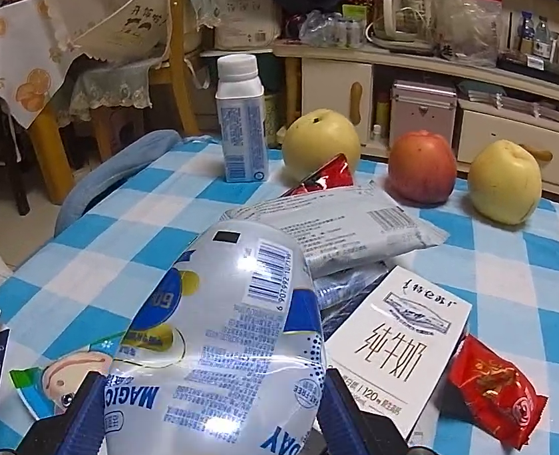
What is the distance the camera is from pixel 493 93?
1213mm

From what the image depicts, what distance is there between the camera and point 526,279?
305mm

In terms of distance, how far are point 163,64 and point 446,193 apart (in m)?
1.206

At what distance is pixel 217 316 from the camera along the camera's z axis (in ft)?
0.386

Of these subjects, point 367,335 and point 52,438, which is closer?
point 52,438

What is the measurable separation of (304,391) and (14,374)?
0.615ft

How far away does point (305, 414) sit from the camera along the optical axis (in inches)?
4.18

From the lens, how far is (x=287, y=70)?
139.8 cm

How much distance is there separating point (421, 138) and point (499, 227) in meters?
0.116

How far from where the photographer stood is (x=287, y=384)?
109mm

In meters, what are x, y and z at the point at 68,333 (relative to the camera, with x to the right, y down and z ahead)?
(-0.150, 0.074, 0.259)

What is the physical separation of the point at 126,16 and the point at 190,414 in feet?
4.371

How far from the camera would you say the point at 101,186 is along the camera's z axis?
448 mm

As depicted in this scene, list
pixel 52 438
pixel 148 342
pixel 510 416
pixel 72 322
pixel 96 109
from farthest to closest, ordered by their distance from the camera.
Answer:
pixel 96 109 → pixel 72 322 → pixel 510 416 → pixel 148 342 → pixel 52 438

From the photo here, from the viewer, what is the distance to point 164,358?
0.105 m

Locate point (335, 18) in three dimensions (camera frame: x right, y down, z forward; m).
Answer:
(0.209, -0.712, 1.262)

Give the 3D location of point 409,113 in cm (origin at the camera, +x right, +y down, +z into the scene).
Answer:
(43.1, -37.5, 126.2)

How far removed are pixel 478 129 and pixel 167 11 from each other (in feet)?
3.565

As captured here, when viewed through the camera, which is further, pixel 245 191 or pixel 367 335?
pixel 245 191

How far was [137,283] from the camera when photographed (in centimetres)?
30.6

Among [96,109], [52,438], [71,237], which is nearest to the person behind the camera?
[52,438]

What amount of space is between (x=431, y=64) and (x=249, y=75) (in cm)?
103.1

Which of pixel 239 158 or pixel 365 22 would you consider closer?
pixel 239 158
